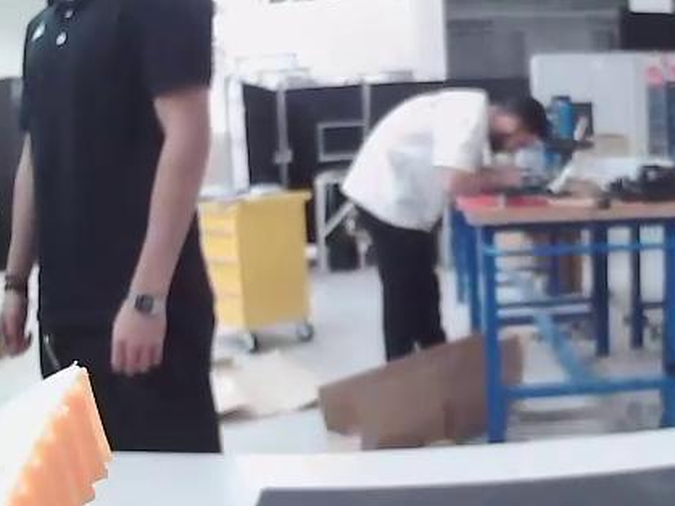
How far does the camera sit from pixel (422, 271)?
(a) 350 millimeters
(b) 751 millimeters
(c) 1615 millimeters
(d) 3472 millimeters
(d)
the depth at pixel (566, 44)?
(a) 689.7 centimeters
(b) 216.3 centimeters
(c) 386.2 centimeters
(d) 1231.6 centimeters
(a)
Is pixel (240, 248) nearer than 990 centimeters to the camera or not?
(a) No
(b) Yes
(b)
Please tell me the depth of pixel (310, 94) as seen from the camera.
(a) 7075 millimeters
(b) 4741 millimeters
(a)
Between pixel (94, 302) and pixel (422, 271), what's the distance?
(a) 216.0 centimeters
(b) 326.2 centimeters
(a)
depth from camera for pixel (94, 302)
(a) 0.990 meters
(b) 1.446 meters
(b)
